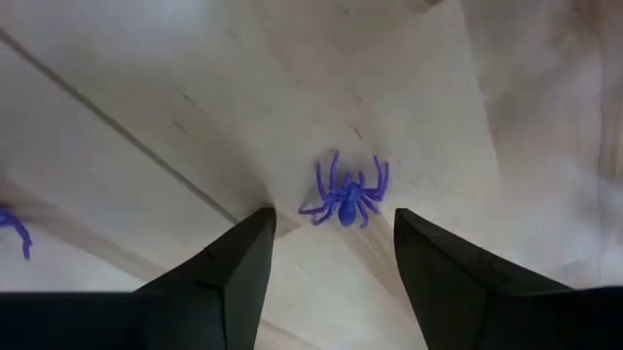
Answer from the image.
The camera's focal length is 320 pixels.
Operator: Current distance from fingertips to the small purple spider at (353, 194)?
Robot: It's 0.012 metres.
